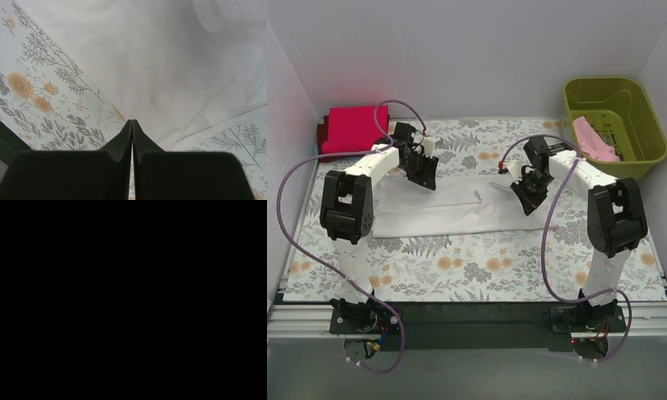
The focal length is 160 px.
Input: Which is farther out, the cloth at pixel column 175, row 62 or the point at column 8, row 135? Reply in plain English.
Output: Farther: the point at column 8, row 135
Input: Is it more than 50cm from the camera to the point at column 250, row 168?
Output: no
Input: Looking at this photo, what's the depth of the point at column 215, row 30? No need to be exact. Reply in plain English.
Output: That's 15cm.
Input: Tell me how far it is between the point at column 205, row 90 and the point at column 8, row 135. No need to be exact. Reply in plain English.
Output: The distance is about 36cm.
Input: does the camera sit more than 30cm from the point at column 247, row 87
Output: no
